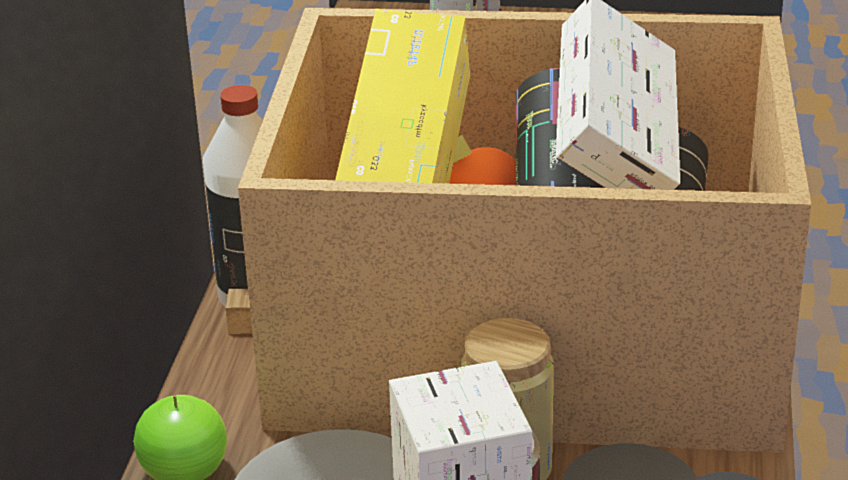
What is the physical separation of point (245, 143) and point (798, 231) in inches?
18.09

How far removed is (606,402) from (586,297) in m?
0.097

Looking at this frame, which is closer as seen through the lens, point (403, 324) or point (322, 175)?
point (403, 324)

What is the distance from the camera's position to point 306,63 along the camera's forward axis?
1.397 meters

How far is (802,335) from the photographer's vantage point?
3016mm

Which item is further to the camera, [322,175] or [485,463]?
[322,175]

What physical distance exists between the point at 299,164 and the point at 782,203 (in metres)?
0.405

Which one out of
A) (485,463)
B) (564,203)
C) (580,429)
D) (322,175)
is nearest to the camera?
(485,463)

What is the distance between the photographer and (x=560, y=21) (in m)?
1.430

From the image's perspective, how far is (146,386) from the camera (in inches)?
78.43

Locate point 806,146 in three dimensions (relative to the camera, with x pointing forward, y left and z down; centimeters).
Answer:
(357.8, -80.2, -19.6)

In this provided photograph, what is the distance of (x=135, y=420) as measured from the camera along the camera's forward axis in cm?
195.7

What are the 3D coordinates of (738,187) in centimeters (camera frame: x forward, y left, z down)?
(149.9, -27.6, -4.6)

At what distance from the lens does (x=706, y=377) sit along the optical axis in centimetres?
126.0

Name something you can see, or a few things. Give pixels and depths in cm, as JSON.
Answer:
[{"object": "block", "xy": [238, 312], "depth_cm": 142.7}]

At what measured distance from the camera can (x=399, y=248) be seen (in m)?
1.226

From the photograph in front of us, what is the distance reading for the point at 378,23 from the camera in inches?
52.46

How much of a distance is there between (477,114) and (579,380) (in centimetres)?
31.0
